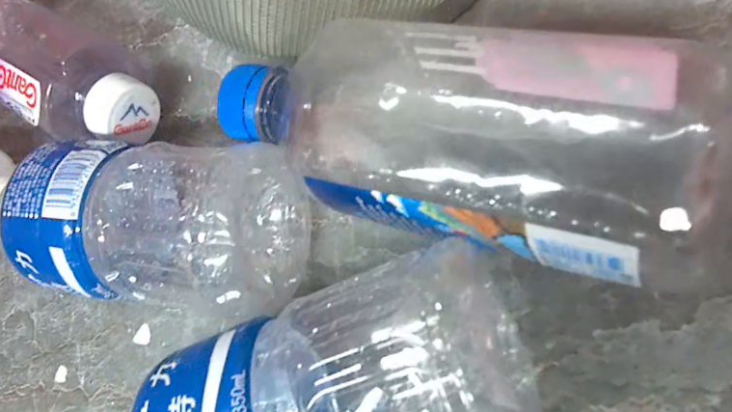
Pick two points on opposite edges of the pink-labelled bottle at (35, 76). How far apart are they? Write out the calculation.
True span: about 5.0 cm
Edges: (17, 114), (63, 19)
Span in the image = sqrt((63 - 17)^2 + (114 - 19)^2) = 106 px
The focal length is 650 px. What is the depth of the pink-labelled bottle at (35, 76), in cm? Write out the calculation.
Distance = focal length * true span / span in the image = 650 * 5.0 / 106 = 30.7 cm
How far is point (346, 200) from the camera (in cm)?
22.2
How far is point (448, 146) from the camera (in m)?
0.198
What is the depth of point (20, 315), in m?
0.332
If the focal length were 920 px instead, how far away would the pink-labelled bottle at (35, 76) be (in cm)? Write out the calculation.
Distance = focal length * true span / span in the image = 920 * 5.0 / 106 = 43.4 cm
